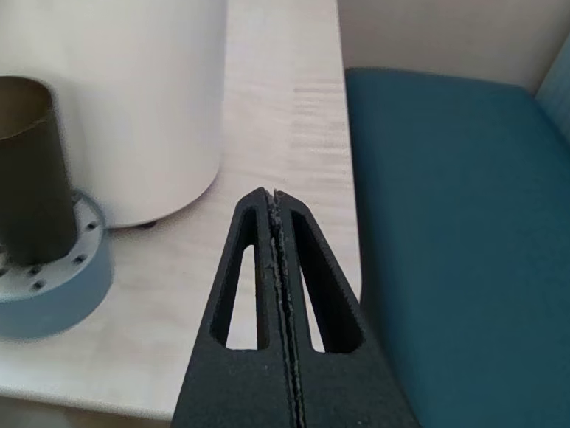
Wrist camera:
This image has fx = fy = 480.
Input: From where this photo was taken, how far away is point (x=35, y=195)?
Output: Along the camera's viewing axis, point (x=35, y=195) is 11.3 inches out.
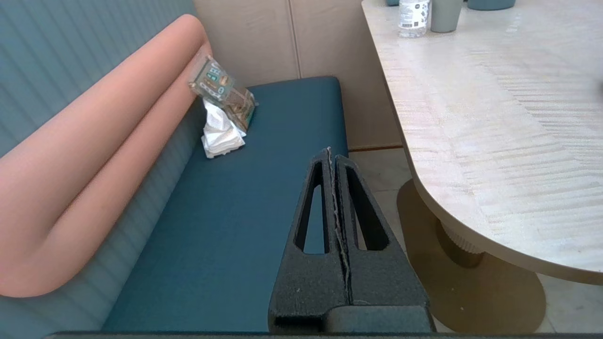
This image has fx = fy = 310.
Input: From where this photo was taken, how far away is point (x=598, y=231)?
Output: Along the camera's viewing axis, point (x=598, y=231) is 11.4 inches out.
